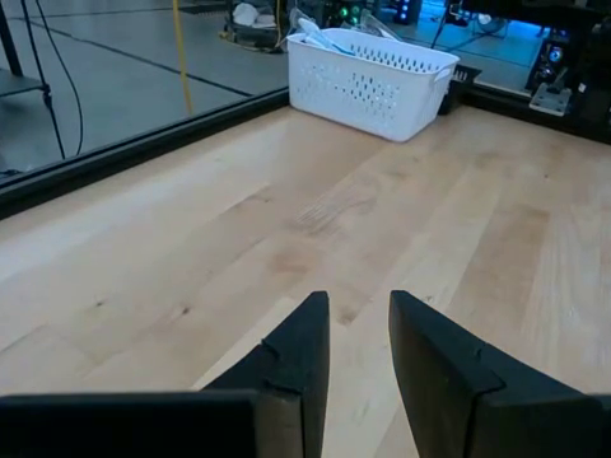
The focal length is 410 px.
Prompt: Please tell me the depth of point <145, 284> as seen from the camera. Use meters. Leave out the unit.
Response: 0.270

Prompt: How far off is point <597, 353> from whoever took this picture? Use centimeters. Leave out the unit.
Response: 25.5

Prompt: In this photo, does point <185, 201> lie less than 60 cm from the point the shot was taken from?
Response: yes

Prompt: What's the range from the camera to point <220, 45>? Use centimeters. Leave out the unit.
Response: 411.8

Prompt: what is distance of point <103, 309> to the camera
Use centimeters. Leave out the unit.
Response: 24.9

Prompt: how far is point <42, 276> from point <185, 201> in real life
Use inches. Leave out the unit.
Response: 4.8

